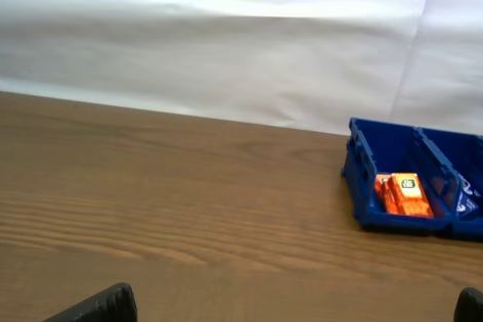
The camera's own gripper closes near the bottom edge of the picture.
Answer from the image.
(1) How much farther forward along the gripper's axis is the blue tray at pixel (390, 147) than the fingertips?
Solution: Around 40.3 cm.
(2) what sideways move puts the gripper in line with the blue tray?
Solution: Right 12.5 cm.
